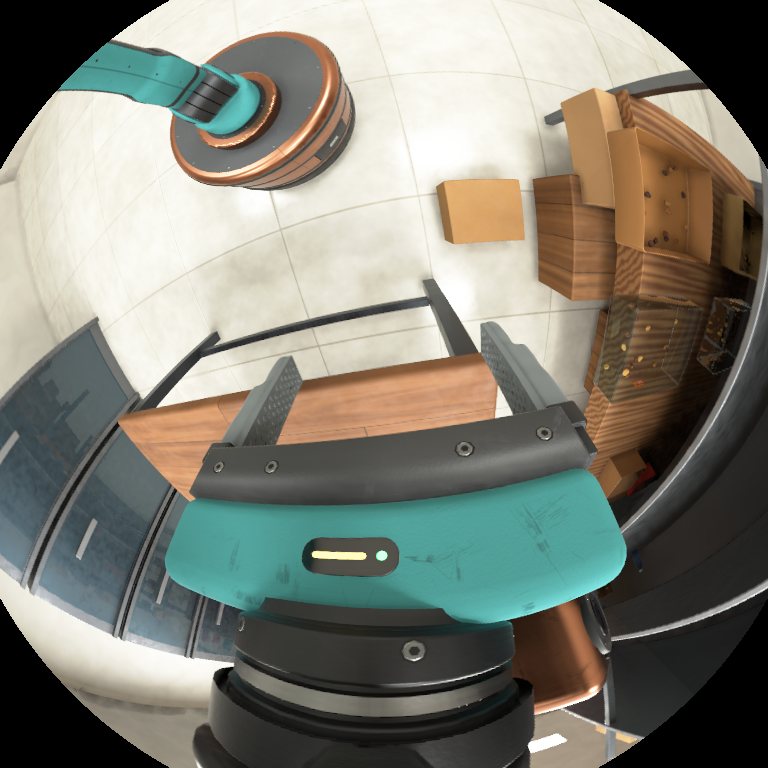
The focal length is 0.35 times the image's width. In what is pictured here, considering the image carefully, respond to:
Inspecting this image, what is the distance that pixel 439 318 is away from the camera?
0.741 metres

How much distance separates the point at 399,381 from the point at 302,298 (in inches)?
35.37

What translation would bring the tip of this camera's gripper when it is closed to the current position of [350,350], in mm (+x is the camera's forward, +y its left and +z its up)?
(1202, 174, 155)

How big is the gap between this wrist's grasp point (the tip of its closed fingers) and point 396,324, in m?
1.146

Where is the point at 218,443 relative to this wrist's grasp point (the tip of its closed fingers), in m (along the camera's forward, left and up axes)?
(-0.060, 0.068, -0.042)

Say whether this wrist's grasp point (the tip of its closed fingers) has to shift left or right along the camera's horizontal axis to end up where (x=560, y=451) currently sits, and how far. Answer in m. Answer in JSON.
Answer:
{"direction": "right", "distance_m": 0.040}

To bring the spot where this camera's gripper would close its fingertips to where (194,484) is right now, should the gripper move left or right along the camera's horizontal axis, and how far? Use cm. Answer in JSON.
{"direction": "left", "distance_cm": 5.9}

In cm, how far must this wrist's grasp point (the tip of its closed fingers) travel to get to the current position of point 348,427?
45.5

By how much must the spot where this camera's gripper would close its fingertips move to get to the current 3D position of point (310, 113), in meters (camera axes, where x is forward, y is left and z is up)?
(0.268, 0.196, 0.701)

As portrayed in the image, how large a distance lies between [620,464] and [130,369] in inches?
134.02

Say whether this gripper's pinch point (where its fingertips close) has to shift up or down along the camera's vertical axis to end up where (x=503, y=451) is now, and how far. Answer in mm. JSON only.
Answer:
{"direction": "down", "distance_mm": 34}

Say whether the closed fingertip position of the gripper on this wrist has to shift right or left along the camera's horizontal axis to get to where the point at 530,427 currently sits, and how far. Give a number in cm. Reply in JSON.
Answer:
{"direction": "right", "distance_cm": 3.6}

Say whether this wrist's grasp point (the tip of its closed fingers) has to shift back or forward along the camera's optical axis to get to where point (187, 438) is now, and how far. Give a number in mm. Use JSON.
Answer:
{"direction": "forward", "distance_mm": 500}

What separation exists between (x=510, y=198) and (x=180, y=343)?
1.911 metres

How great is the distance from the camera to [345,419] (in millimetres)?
570

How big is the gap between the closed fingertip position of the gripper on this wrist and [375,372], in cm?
37.6

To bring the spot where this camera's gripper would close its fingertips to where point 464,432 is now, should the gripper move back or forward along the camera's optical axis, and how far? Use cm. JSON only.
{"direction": "back", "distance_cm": 8.9}

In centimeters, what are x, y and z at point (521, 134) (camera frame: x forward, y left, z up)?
(67.2, -59.9, 108.7)

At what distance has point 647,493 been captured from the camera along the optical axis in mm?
1434

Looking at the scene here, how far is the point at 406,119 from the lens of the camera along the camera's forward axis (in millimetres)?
693
